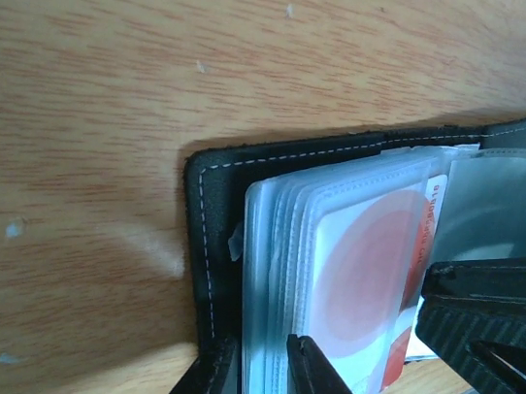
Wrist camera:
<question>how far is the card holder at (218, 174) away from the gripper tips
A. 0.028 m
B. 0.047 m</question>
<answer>B</answer>
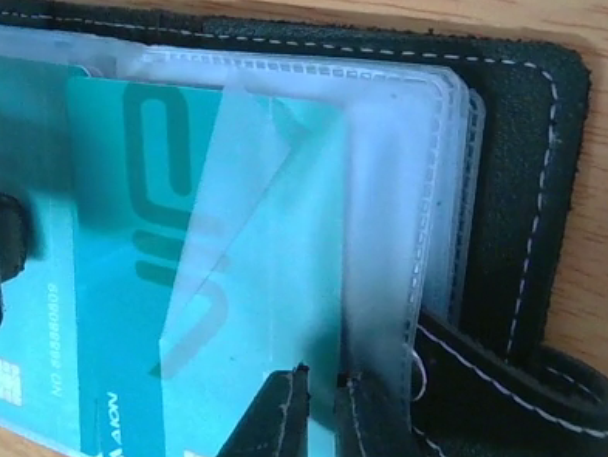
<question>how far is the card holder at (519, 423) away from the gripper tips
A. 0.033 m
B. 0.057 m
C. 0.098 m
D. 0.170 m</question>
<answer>A</answer>
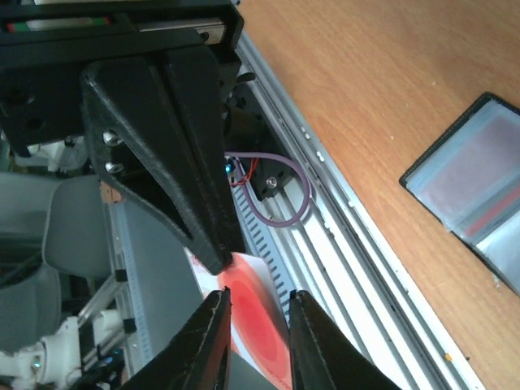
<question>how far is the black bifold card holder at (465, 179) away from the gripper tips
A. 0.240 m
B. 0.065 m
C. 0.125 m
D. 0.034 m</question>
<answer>A</answer>
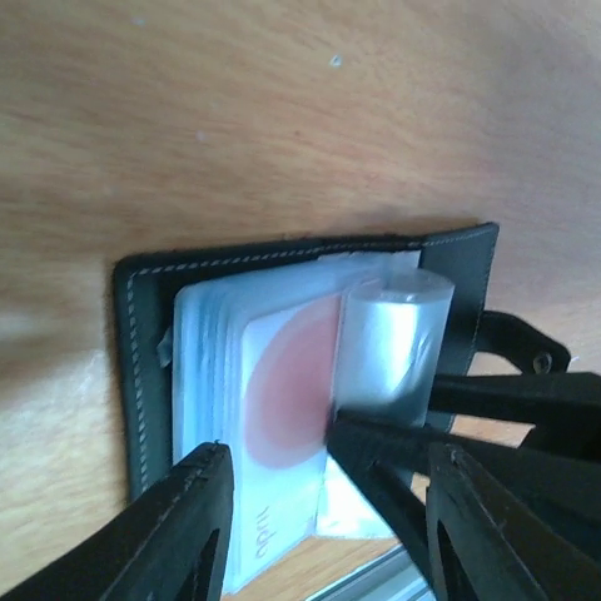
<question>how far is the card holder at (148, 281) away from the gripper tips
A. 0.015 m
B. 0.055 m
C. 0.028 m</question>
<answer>B</answer>
